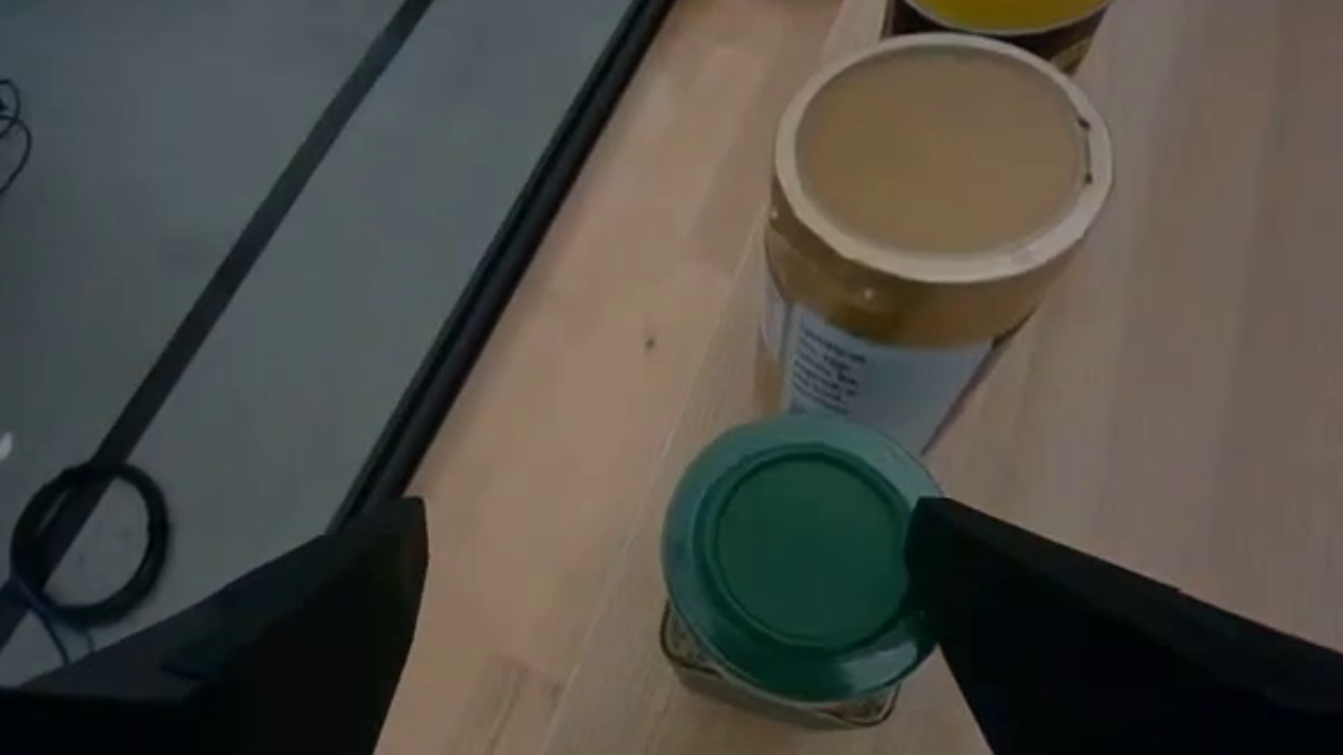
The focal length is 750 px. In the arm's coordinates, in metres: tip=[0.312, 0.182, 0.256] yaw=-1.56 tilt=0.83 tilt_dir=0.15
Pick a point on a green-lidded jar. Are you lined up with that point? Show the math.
Green-lidded jar: pixel (802, 556)
Where the gripper would land if it went straight down: (681, 548)
Offset right in the image ≈ 0.018 m
Offset up in the image ≈ -0.002 m
Image right, in the arm's axes = (cos(yaw), sin(yaw)) = (cos(-1.56), sin(-1.56)) = (0.011, -1.000)
Image up, in the arm's axes = (-sin(yaw), cos(yaw)) = (1.000, 0.011)
Move = offset right × image right + offset up × image up = 0.018 × (0.011, -1.000) + (-0.002) × (1.000, 0.011) = (-0.002, -0.018) m
Target = tip + move = (0.312, 0.182) + (-0.002, -0.018) = (0.310, 0.164) m
Length of the move = √((-0.002)² + (-0.018)²) = 0.018 m
Lined up (within 0.02 m)? 0.018 < 0.02, so yes
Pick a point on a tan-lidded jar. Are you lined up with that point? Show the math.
Tan-lidded jar: pixel (938, 200)
Where the gripper would land if it went straight down: (681, 548)
Offset right in the image ≈ 0.048 m
Offset up in the image ≈ 0.058 m
Image right, in the arm's axes = (cos(yaw), sin(yaw)) = (cos(-1.56), sin(-1.56)) = (0.011, -1.000)
Image up, in the arm's axes = (-sin(yaw), cos(yaw)) = (1.000, 0.011)
Move = offset right × image right + offset up × image up = 0.048 × (0.011, -1.000) + 0.058 × (1.000, 0.011) = (0.059, -0.047) m
Target = tip + move = (0.312, 0.182) + (0.059, -0.047) = (0.371, 0.135) m
Length of the move = √(0.059² + (-0.047)²) = 0.075 m
Lined up (within 0.02 m)? 0.075 ≥ 0.02, so no
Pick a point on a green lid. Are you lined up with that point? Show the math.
Green lid: pixel (897, 536)
Where the gripper would land if it went straight down: (681, 548)
Offset right in the image ≈ 0.032 m
Offset up in the image ≈ 0.000 m
Image right, in the arm's axes = (cos(yaw), sin(yaw)) = (cos(-1.56), sin(-1.56)) = (0.011, -1.000)
Image up, in the arm's axes = (-sin(yaw), cos(yaw)) = (1.000, 0.011)
Move = offset right × image right + offset up × image up = 0.032 × (0.011, -1.000) + 0.000 × (1.000, 0.011) = (0.000, -0.032) m
Target = tip + move = (0.312, 0.182) + (0.000, -0.032) = (0.312, 0.150) m
Length of the move = √(0.000² + (-0.032)²) = 0.032 m
Lined up (within 0.02 m)? 0.032 ≥ 0.02, so no
